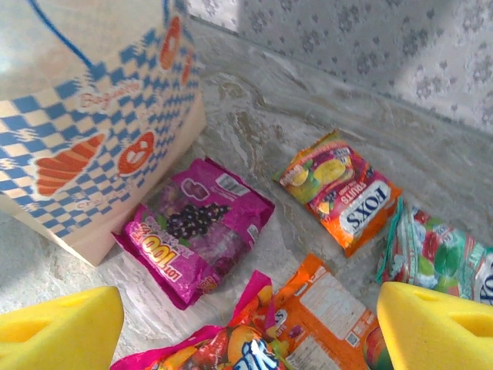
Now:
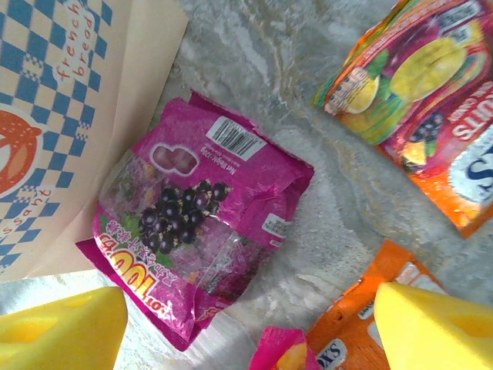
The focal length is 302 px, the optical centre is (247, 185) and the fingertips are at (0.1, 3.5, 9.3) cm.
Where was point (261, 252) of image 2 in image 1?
[242, 248]
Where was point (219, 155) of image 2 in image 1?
[223, 192]
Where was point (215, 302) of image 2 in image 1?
[212, 273]
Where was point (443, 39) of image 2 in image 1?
[336, 160]
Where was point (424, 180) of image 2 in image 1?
[328, 223]
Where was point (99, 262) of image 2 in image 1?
[127, 246]
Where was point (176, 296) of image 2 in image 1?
[190, 265]
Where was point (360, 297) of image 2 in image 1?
[294, 285]
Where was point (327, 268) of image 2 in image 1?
[275, 272]
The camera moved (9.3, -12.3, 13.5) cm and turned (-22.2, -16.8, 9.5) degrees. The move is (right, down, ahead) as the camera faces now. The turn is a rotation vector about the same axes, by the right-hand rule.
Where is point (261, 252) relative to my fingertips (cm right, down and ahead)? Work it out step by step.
In image 1: (242, 248)
Lens distortion: small
Corrected for the turn = (242, 248) rotated by (22.2, 16.8, -9.5) degrees = (334, 122)
Parallax in y = 122 - 252 = -130 px
Pixels from centre = 122 - 185 = -63 px
Depth = (focal length × move down - pixels from centre × move ahead) / parallax = (302 × (-12.3) - (-63) × 13.5) / (-130) = (-3714.6 - (-850.5)) / (-130) = -2864.1 / (-130) = 22.0 cm
Right of the camera = (x - centre x) × depth / focal length = (261 - 247) × 22.0 / 302 = 1.0 cm
Down from the camera = (y - centre y) × depth / focal length = (252 - 185) × 22.0 / 302 = 4.9 cm
From the fingertips = (right, down, depth) - fingertips = (1.0, 4.9, 22.0) - (0.1, 3.5, 9.3) = (0.9, 1.4, 12.7) cm
Would closing now pinch that exact spot? no
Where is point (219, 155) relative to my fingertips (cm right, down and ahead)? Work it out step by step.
In image 1: (223, 192)
Lens distortion: small
Corrected for the turn = (223, 192) rotated by (22.2, 16.8, -9.5) degrees = (306, 65)
Parallax in y = 65 - 155 = -90 px
Pixels from centre = 65 - 185 = -120 px
Depth = (focal length × move down - pixels from centre × move ahead) / parallax = (302 × (-12.3) - (-120) × 13.5) / (-90) = (-3714.6 - (-1620)) / (-90) = -2094.6 / (-90) = 23.3 cm
Right of the camera = (x - centre x) × depth / focal length = (219 - 247) × 23.3 / 302 = -2.2 cm
Down from the camera = (y - centre y) × depth / focal length = (155 - 185) × 23.3 / 302 = -2.3 cm
From the fingertips = (right, down, depth) - fingertips = (-2.2, -2.3, 23.3) - (0.1, 3.5, 9.3) = (-2.3, -5.8, 14.0) cm
Would closing now pinch that exact spot? no
